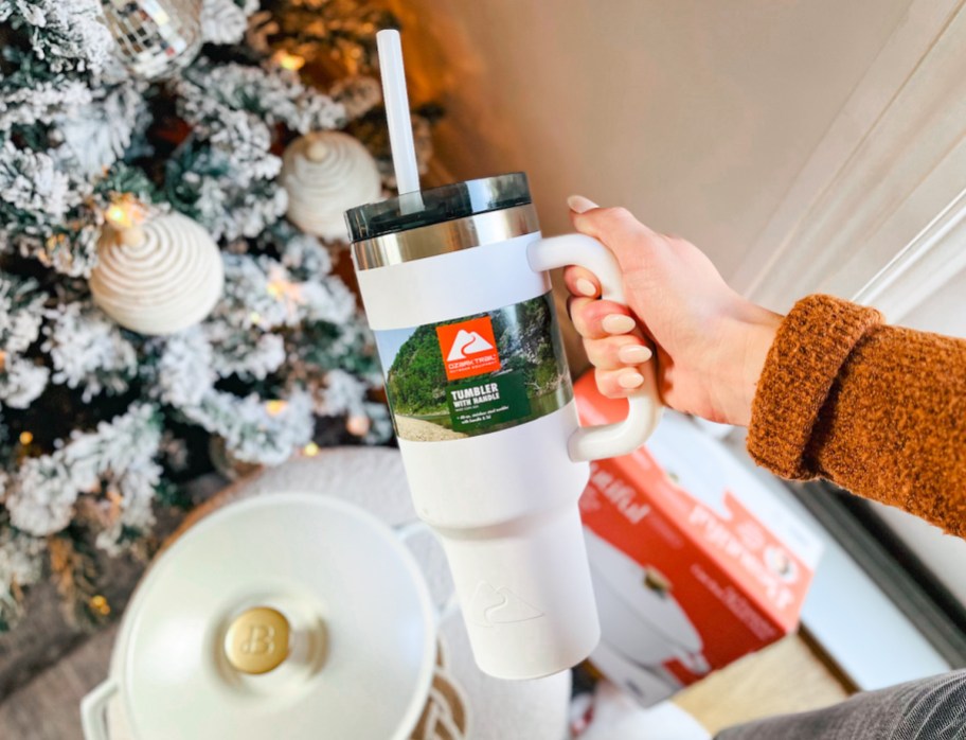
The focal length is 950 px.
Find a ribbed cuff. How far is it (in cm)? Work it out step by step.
Position in the image: (801, 380)
Edge pixels: (765, 467), (837, 299)
Size in pixels = sqrt((837 - 765)^2 + (467 - 299)^2) = 183 px
Actual size: about 9.2 cm
Distance = focal length * actual size / size in pixels = 950 * 9.2 / 183 = 47.8 cm
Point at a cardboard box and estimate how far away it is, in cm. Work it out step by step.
Position in the image: (686, 556)
Edge pixels: (591, 374), (715, 667)
Size in pixels = sqrt((715 - 591)^2 + (667 - 374)^2) = 318 px
Actual size: about 26.5 cm
Distance = focal length * actual size / size in pixels = 950 * 26.5 / 318 = 79.2 cm
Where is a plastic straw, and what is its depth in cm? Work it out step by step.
Position in the image: (397, 110)
Edge pixels: (387, 30), (421, 199)
Size in pixels = sqrt((421 - 387)^2 + (199 - 30)^2) = 172 px
Actual size: about 8.9 cm
Distance = focal length * actual size / size in pixels = 950 * 8.9 / 172 = 49.2 cm
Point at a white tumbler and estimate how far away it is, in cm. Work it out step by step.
Position in the image: (490, 406)
Edge pixels: (444, 186), (546, 673)
Size in pixels = sqrt((546 - 444)^2 + (673 - 186)^2) = 498 px
Actual size: about 26.0 cm
Distance = focal length * actual size / size in pixels = 950 * 26.0 / 498 = 49.6 cm
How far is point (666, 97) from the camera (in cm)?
70.3
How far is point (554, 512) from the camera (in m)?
0.52
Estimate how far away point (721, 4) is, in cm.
61.2
